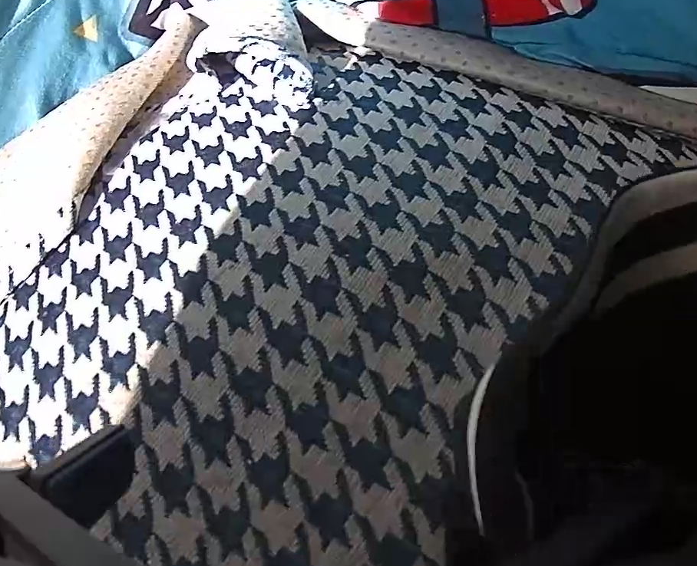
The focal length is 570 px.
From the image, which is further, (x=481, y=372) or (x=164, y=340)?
(x=164, y=340)

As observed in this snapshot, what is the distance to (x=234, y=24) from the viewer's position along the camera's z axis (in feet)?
1.071

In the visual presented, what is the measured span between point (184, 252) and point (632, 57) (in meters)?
0.248

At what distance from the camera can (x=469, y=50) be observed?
285 millimetres

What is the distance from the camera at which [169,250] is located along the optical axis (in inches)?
9.28

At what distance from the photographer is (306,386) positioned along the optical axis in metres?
0.191

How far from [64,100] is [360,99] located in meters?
0.188

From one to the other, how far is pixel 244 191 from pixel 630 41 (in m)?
0.219

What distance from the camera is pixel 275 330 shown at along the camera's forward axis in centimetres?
20.5

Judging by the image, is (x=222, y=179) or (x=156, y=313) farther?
(x=222, y=179)

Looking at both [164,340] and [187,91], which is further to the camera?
[187,91]

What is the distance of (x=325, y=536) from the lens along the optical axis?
16.0cm

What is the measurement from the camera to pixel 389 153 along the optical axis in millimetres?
254

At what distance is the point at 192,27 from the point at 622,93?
0.269m

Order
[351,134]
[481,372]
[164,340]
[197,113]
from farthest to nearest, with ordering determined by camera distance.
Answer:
[197,113] > [351,134] > [164,340] > [481,372]

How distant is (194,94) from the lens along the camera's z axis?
12.24 inches

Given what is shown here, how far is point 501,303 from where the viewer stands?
0.200m

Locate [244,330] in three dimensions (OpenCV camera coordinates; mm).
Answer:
(-38, 17, 207)

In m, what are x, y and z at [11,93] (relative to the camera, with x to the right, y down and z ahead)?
(-0.196, -0.114, 0.282)

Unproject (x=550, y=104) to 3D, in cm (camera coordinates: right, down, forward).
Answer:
(10.1, -8.9, 26.4)

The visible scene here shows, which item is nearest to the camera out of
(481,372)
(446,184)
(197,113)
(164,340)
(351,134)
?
(481,372)

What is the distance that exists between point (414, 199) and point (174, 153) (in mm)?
125

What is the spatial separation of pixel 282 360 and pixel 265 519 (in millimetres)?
56
